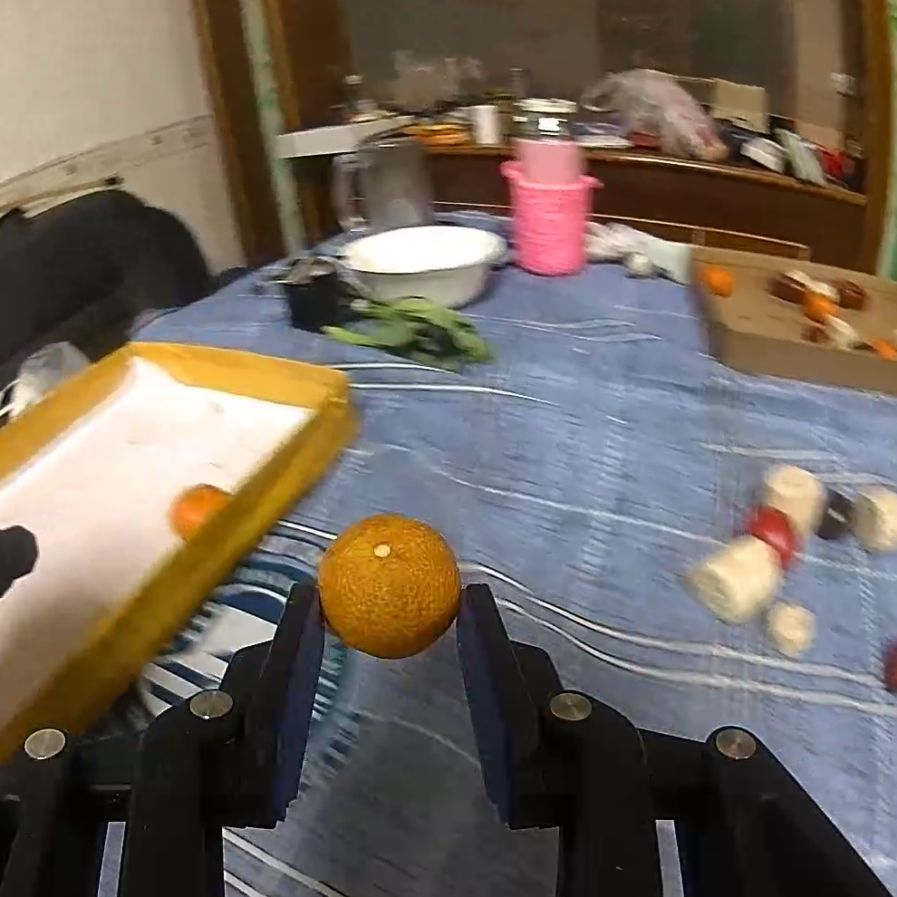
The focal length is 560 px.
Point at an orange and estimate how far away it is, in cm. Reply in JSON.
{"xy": [390, 573], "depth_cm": 10.9}
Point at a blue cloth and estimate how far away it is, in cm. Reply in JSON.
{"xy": [581, 467], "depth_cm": 30.2}
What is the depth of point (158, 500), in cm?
32.9
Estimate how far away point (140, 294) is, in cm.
116.4
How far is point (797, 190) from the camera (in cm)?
63.6
